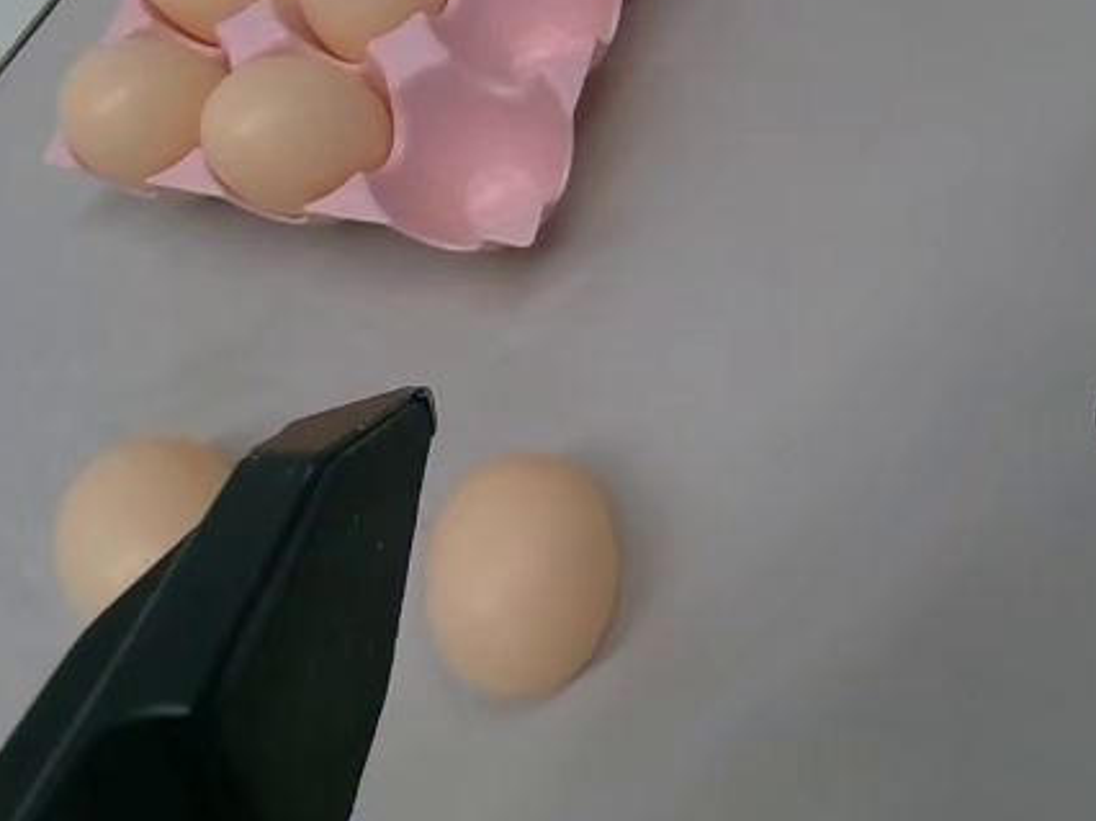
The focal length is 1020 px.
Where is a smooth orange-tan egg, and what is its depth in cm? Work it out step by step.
Pixel: (135, 99)
Opposite edges: (105, 177), (159, 40)
Size in pixels = √((159 - 105)² + (177 - 40)²) = 147 px
Actual size ≈ 3.7 cm
Depth = focal length × actual size / size in pixels = 1020 × 3.7 / 147 = 25.7 cm
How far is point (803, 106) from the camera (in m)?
0.262
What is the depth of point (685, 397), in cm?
23.1
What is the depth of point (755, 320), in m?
0.237
